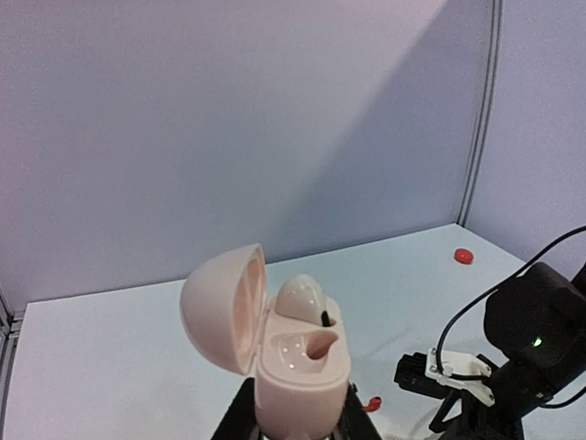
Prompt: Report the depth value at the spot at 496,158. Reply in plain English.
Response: The spot at 496,158 sits about 83.7 centimeters away.

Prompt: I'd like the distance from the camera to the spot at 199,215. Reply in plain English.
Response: The camera is 56.4 centimeters from the spot at 199,215.

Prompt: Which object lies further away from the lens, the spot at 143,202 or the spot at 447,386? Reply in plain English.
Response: The spot at 143,202 sits farther back.

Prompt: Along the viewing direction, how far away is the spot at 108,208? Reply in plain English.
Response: Estimated at 48.1 centimeters.

